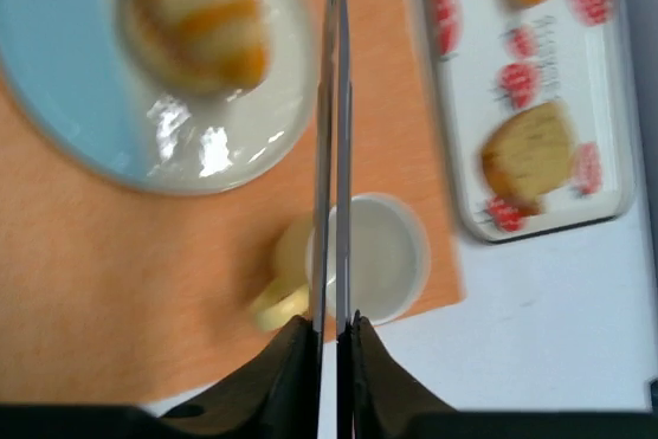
Relative to the hand, does the plate at 152,139 fall on the left or right?
A) left B) right
A) left
Lateral shift needed to align the end effector with the cake slice at 528,156?
A) right: 18.1cm B) left: 18.1cm
A) right: 18.1cm
how far away is the plate at 152,139 from the camera in this shot
A) 111.0cm B) 58.9cm C) 16.6cm D) 31.2cm
D) 31.2cm
